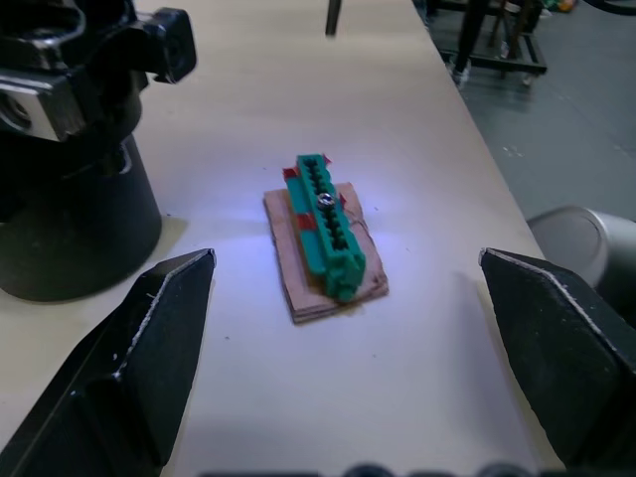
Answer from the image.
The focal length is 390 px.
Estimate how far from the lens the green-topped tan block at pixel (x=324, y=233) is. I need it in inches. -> 3.8 inches, roughly.
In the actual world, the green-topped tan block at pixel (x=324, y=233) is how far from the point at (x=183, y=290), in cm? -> Around 3.6 centimeters, point to point.
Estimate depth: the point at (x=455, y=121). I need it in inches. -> That's 6.7 inches.
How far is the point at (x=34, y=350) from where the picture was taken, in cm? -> Estimated at 9.0 centimeters.
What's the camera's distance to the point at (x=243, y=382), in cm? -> It's roughly 8.6 centimeters from the lens.
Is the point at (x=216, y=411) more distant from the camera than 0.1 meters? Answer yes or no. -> no
